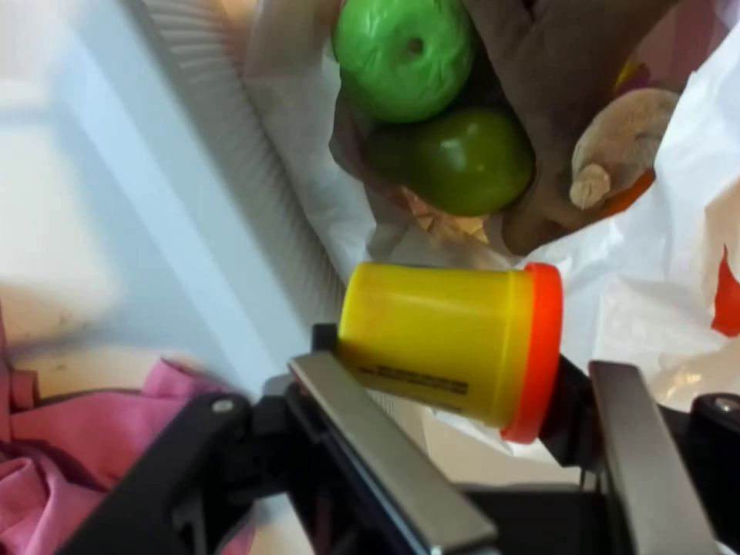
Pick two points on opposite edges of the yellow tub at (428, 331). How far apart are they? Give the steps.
Physical size ≈ 5.2 cm
Edge pixels: (339, 340), (559, 355)
Apparent size = √((559 − 339)² + (355 − 340)²) = 221 px
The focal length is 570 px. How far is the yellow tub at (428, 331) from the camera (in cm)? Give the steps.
Distance = focal length × physical size / apparent size = 570 × 5.2 / 221 = 13.4 cm
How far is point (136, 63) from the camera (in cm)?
20.0
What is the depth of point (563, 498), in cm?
9.2
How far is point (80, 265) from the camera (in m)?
0.23
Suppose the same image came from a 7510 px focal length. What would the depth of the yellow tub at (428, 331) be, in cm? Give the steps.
Distance = focal length × physical size / apparent size = 7510 × 5.2 / 221 = 176.7 cm
